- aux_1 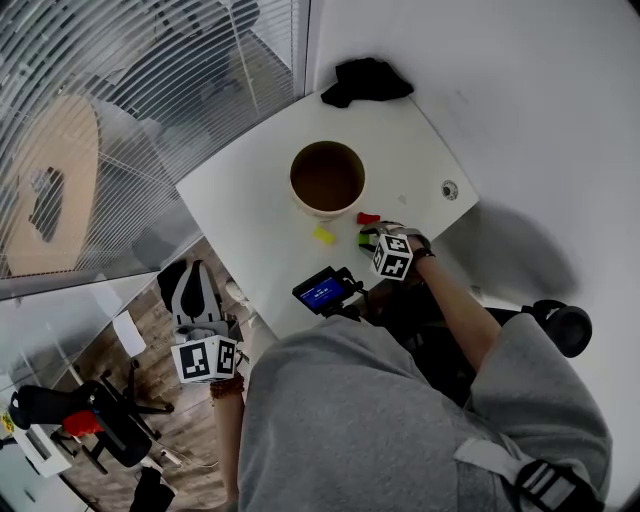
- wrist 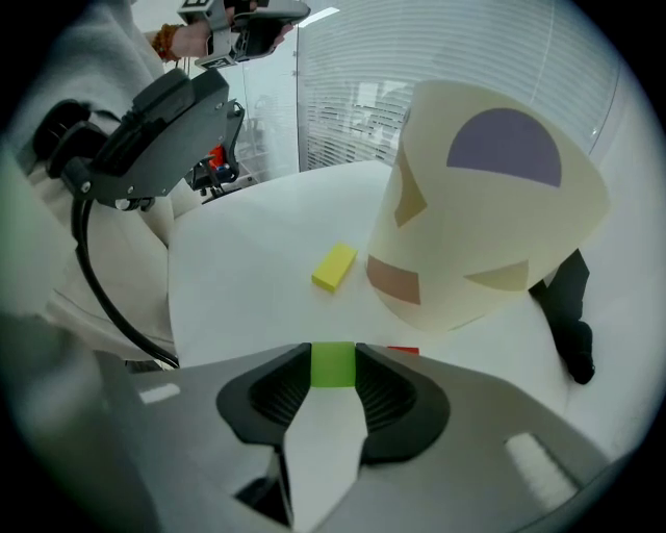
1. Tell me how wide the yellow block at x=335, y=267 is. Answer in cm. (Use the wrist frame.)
3
